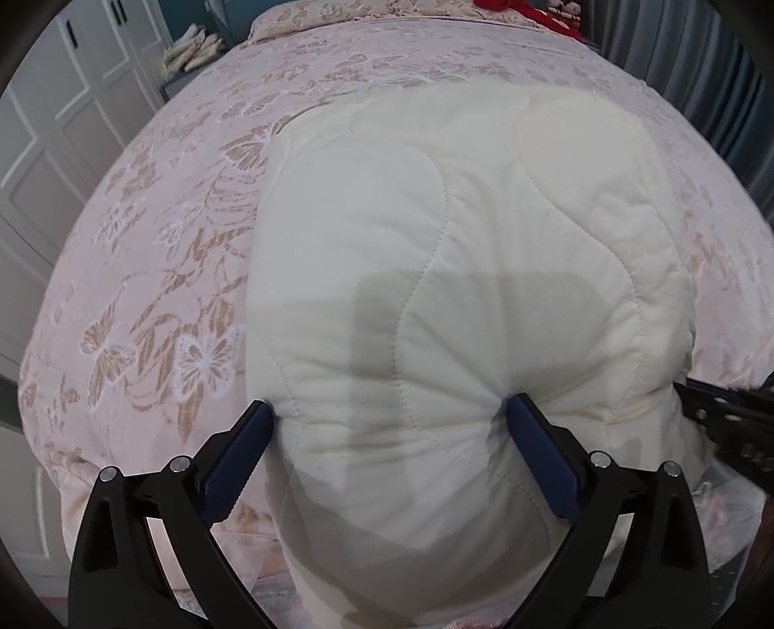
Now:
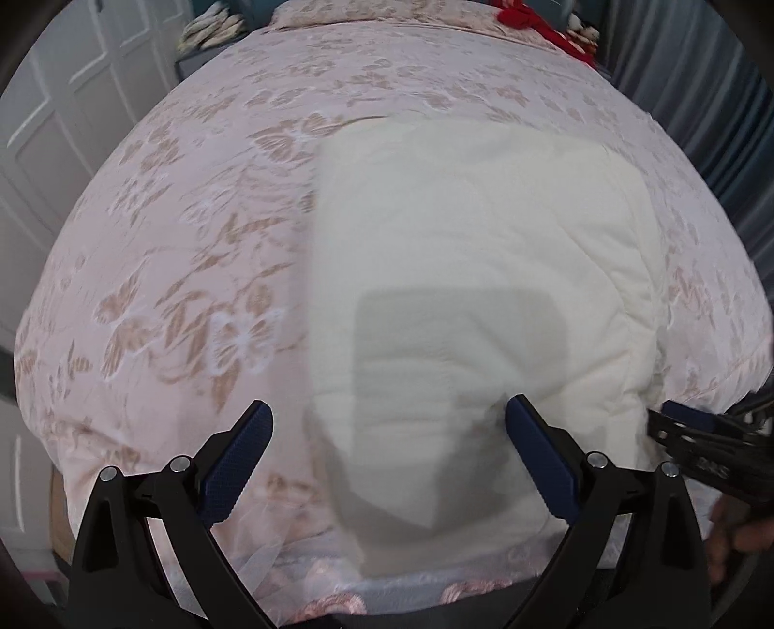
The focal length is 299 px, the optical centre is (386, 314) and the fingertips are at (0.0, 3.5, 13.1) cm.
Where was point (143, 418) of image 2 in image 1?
[123, 447]
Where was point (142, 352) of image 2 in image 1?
[120, 381]
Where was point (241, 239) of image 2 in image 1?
[206, 254]
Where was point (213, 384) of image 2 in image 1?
[178, 411]
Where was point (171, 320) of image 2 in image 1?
[143, 346]
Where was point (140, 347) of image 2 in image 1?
[117, 375]
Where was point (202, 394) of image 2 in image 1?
[170, 421]
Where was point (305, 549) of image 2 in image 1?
[287, 583]
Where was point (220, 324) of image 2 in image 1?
[185, 346]
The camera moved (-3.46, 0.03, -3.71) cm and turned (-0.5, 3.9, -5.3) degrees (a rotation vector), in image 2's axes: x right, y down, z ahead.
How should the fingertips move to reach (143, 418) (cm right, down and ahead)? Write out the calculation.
Same point in image 1: (123, 447)
Lens distortion: too large to triangulate
Depth by eye ≈ 17.9 cm
Right of the camera ≈ -20.8 cm
Down from the camera ≈ 8.8 cm
From the fingertips = (right, down, depth) − fingertips = (-20.8, 8.8, 17.9) − (0.0, 3.5, 13.1) = (-20.8, 5.3, 4.8) cm
Is that point where the fingertips would close? no
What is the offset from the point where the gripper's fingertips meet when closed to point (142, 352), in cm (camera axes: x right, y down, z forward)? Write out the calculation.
Same point in image 1: (120, 381)
Lens distortion: too large to triangulate
Depth by eye ≈ 20.4 cm
Right of the camera ≈ -22.4 cm
Down from the camera ≈ 3.5 cm
From the fingertips = (right, down, depth) − fingertips = (-22.4, 3.5, 20.4) − (0.0, 3.5, 13.1) = (-22.4, 0.0, 7.3) cm
Is that point where the fingertips would close? no
